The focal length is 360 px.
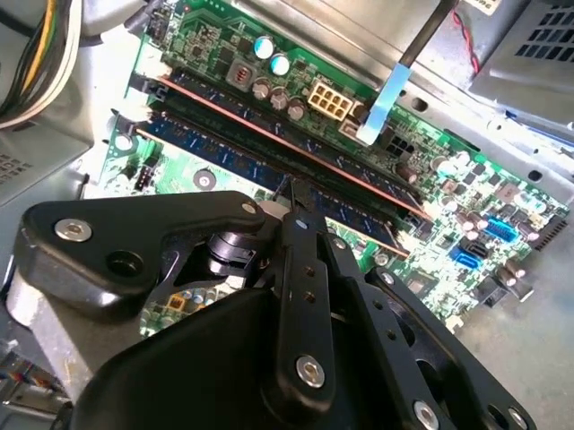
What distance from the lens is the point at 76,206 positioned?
75 millimetres

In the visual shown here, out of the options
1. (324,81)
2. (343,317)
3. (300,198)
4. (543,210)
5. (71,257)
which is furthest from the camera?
(543,210)

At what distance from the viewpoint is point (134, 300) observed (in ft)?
0.213

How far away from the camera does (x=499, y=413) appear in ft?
0.254

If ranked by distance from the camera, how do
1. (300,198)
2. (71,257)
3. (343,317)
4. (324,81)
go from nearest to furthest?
1. (71,257)
2. (343,317)
3. (300,198)
4. (324,81)

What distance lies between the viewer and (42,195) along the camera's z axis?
0.152m

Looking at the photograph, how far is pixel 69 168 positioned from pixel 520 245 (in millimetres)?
253

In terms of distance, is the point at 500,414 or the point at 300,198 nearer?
the point at 500,414

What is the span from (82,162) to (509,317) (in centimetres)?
25.9

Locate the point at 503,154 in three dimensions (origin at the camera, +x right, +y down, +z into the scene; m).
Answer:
(0.122, -0.033, 0.197)

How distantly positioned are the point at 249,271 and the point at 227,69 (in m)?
0.098

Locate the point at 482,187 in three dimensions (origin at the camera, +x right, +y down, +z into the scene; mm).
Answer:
(109, -15, 195)

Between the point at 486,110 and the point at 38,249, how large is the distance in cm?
20.7

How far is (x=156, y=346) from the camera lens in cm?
6.1

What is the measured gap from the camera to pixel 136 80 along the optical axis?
0.481 feet

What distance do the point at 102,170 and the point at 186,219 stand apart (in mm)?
119

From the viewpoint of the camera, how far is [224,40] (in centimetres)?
15.6

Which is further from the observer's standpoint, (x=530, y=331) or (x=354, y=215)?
(x=530, y=331)

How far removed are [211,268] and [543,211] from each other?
0.198m

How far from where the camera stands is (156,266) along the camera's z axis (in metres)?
0.071

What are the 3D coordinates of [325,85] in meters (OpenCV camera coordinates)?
(0.017, -0.056, 0.155)

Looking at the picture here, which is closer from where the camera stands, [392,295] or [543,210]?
[392,295]

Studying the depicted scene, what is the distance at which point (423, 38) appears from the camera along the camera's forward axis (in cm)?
15.1
